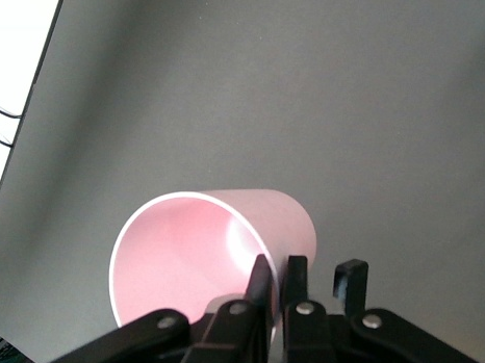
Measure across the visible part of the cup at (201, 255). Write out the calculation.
Real size ≈ 9.6 cm
Endpoints: (110, 260), (315, 251)
Apparent size = sqrt((315 - 110)^2 + (260 - 251)^2) = 205 px
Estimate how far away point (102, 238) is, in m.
0.77
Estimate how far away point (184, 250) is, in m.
0.21
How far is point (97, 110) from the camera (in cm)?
66.6
